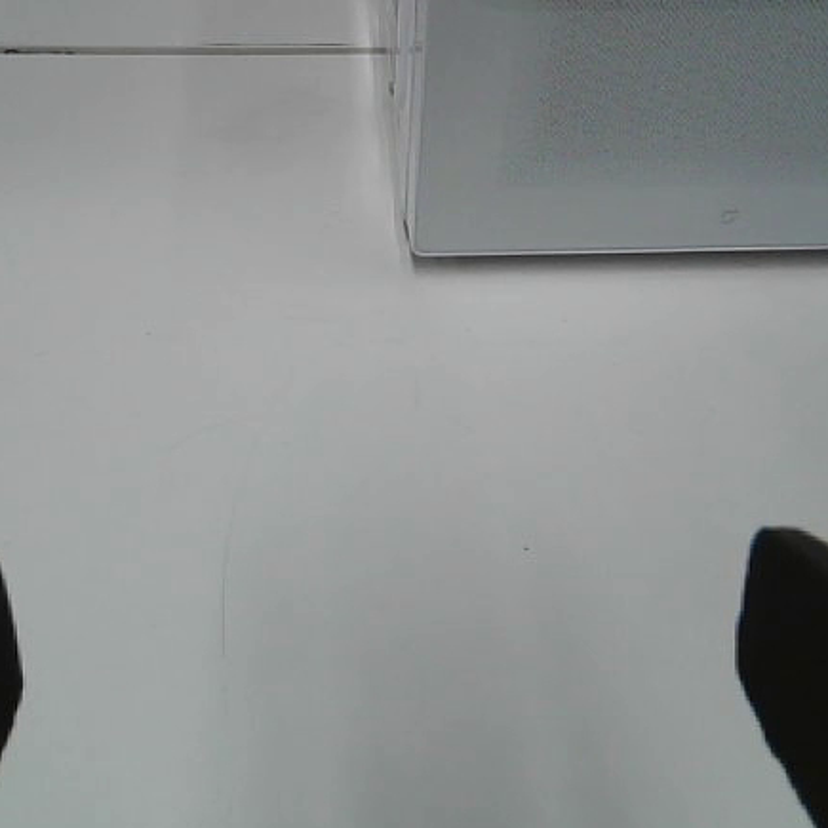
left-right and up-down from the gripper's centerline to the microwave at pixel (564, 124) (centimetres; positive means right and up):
(9.3, 4.2)
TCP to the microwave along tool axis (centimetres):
36.6
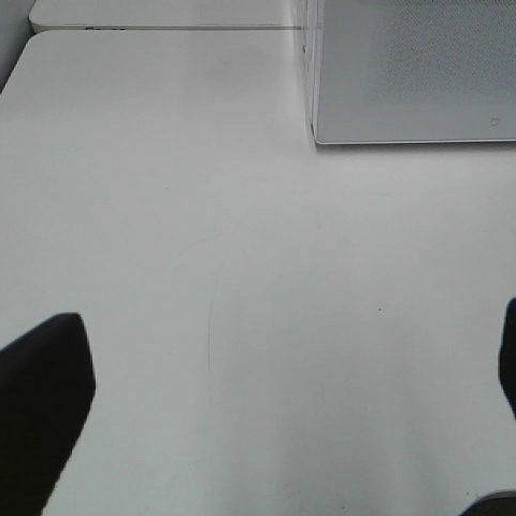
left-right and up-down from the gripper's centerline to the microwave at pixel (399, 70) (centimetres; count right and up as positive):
(9.5, 4.1)
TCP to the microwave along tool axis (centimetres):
38.8
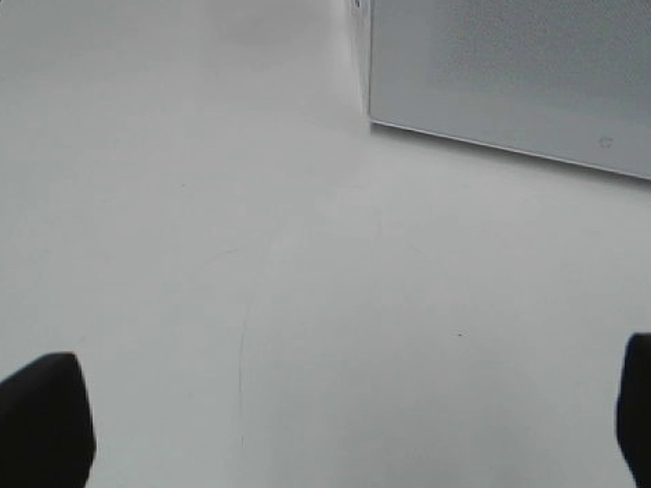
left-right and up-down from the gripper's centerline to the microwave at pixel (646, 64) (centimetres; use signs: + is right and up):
(18.1, 3.1)
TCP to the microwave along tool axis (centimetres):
32.7
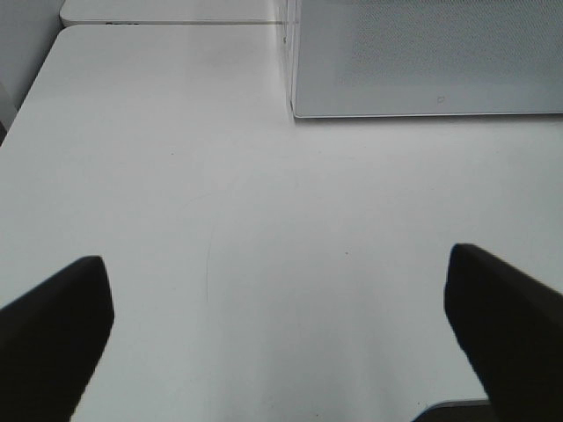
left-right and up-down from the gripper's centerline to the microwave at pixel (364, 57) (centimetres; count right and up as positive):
(9.3, 4.2)
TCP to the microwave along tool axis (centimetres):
36.6
